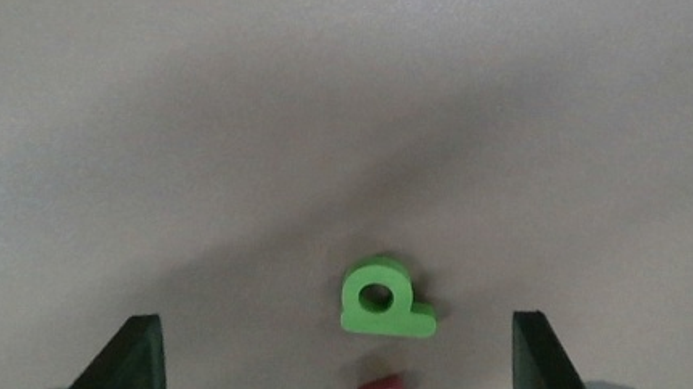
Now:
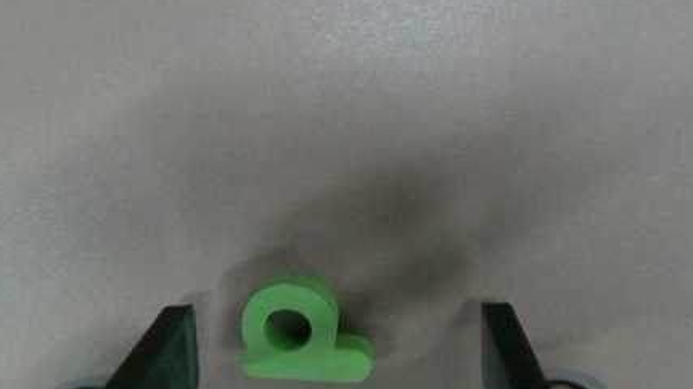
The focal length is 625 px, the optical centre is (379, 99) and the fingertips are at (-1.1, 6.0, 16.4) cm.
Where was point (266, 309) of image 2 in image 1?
[361, 282]
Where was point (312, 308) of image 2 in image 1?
[394, 282]
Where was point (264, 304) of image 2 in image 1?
[360, 278]
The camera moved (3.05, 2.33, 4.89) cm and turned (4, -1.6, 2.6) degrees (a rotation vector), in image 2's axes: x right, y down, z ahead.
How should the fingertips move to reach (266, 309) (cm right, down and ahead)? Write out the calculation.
Match in image 1: (361, 282)
Lens distortion: small
Corrected for the turn = (361, 282) rotated by (-4, 1.6, -2.6) degrees = (388, 331)
Shift in x = 388 − 266 = 122 px
Pixels from centre = 388 − 379 = 9 px
Depth = (focal length × move right − pixels from centre × move ahead) ÷ shift = (625 × 3.05 − 9 × 4.89) ÷ 122 = (1906.25 − 44.01) ÷ 122 = 1862.24 ÷ 122 = 15.3 cm
Right of the camera = (x − centre x) × depth ÷ focal length = (266 − 379) × 15.3 ÷ 625 = -2.8 cm
Down from the camera = (y − centre y) × depth ÷ focal length = (309 − 99) × 15.3 ÷ 625 = 5.1 cm
Offset = (right, down, depth) − fingertips = (-2.8, 5.1, 15.3) − (-1.1, 6.0, 16.4) = (-1.7, -0.9, -1.1) cm
Would closing now pinch that exact spot? yes
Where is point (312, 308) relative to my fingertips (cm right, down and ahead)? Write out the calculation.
Match in image 1: (394, 282)
Lens distortion: small
Corrected for the turn = (394, 282) rotated by (-4, 1.6, -2.6) degrees = (422, 329)
Shift in x = 422 − 312 = 110 px
Pixels from centre = 422 − 379 = 43 px
Depth = (focal length × move right − pixels from centre × move ahead) ÷ shift = (625 × 3.05 − 43 × 4.89) ÷ 110 = (1906.25 − 210.27) ÷ 110 = 1695.98 ÷ 110 = 15.4 cm
Right of the camera = (x − centre x) × depth ÷ focal length = (312 − 379) × 15.4 ÷ 625 = -1.7 cm
Down from the camera = (y − centre y) × depth ÷ focal length = (308 − 99) × 15.4 ÷ 625 = 5.1 cm
Offset = (right, down, depth) − fingertips = (-1.7, 5.1, 15.4) − (-1.1, 6.0, 16.4) = (-0.6, -0.9, -1.0) cm
Would closing now pinch that exact spot? yes
